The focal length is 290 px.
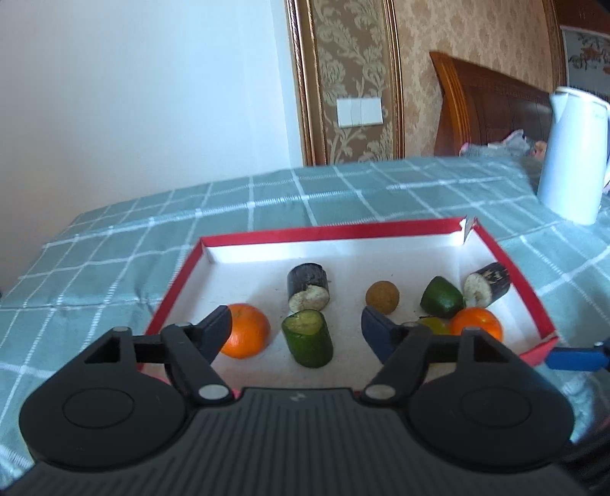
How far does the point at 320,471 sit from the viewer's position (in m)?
0.038

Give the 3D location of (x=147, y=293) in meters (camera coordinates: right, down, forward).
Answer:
(-0.168, 0.059, 0.285)

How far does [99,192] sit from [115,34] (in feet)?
1.561

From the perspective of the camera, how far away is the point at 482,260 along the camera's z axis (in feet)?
0.852

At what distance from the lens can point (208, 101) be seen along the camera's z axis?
2.362 ft

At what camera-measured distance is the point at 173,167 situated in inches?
29.97

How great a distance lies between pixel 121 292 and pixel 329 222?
0.289 m

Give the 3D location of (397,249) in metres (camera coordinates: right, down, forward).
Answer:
(0.112, 0.009, 0.305)

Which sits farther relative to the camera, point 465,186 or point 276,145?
point 276,145

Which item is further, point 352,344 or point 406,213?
point 406,213

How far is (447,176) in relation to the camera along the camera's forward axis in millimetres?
515

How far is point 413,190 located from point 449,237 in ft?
0.620

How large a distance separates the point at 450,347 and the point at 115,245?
18.42 inches

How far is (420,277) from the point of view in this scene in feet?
0.874

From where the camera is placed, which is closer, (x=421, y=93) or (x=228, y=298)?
(x=228, y=298)

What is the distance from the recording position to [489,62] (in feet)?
3.411

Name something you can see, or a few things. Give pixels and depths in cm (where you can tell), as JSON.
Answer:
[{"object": "red tray", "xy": [331, 231], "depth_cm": 30.7}, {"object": "green lime", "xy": [442, 298], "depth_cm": 20.6}, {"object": "wooden headboard", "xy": [492, 102], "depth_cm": 101.7}, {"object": "white jug", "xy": [572, 152]}, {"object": "brown longan", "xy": [382, 298], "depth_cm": 22.1}]

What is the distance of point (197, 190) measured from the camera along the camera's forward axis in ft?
1.876
